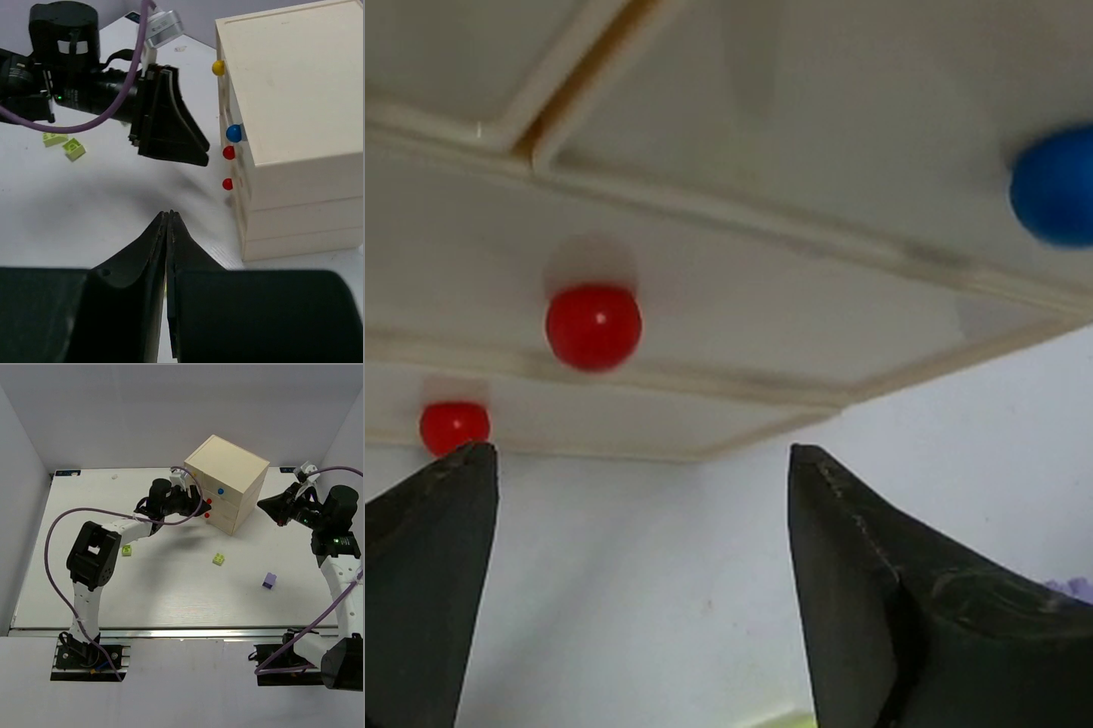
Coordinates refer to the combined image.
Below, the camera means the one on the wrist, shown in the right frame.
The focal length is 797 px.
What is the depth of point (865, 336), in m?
0.191
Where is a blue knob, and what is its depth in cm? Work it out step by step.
Location: (1077, 183)
Edge pixels: (1081, 124), (1081, 248)
Span in pixels = 248 − 124 = 124 px
True span ≈ 1.8 cm
Distance from the camera = focal length × true span ÷ span in pixels = 797 × 1.8 ÷ 124 = 11.6 cm
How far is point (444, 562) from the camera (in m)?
0.116
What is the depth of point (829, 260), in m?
0.145
